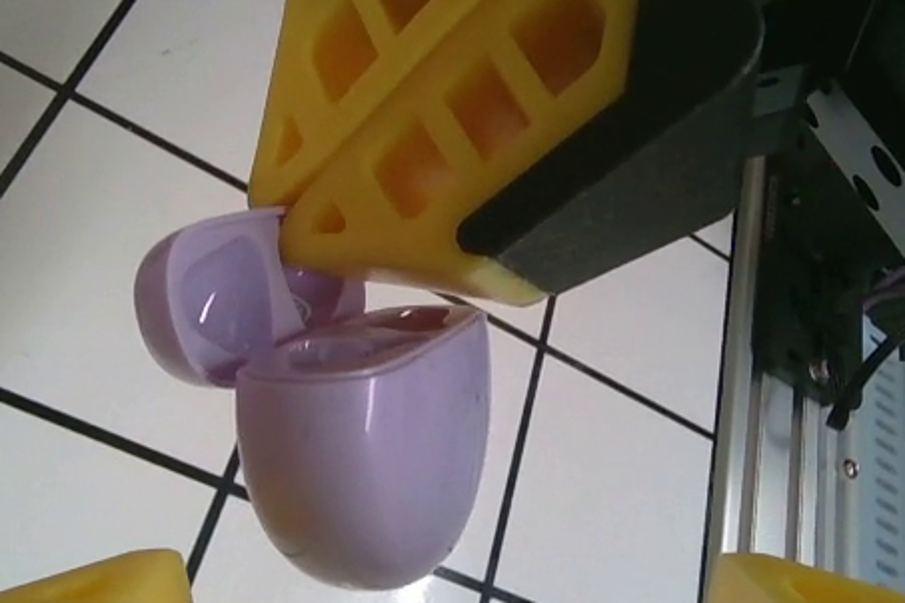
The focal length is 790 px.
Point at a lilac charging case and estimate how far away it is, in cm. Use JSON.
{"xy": [360, 408], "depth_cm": 8.1}
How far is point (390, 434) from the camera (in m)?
0.08
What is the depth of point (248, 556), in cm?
24.3
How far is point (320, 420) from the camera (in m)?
0.08
